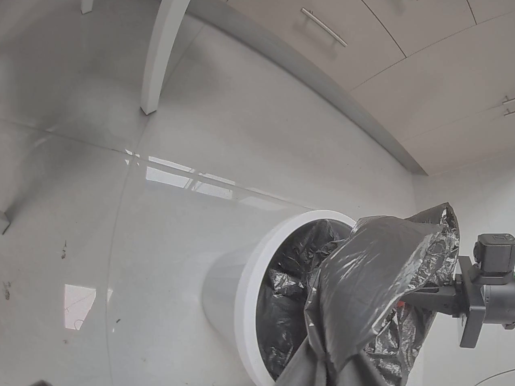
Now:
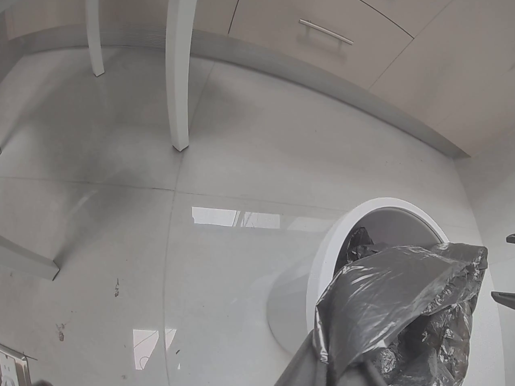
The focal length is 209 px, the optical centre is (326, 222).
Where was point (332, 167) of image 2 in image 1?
[294, 159]
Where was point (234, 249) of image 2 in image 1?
[183, 225]
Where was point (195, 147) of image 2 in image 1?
[162, 113]
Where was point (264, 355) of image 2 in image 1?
[199, 332]
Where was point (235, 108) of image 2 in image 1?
[212, 78]
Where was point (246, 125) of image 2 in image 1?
[219, 99]
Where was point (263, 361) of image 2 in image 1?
[198, 338]
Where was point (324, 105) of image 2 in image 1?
[302, 95]
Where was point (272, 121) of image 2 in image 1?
[246, 101]
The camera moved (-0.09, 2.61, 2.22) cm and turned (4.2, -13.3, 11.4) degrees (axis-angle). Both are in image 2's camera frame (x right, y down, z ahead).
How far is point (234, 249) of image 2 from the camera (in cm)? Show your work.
Match in image 1: (183, 225)
Lens distortion: too large to triangulate
Depth by eye ≈ 35.3 cm
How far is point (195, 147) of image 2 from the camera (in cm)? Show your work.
Match in image 1: (162, 113)
Lens distortion: too large to triangulate
Depth by eye ≈ 37.5 cm
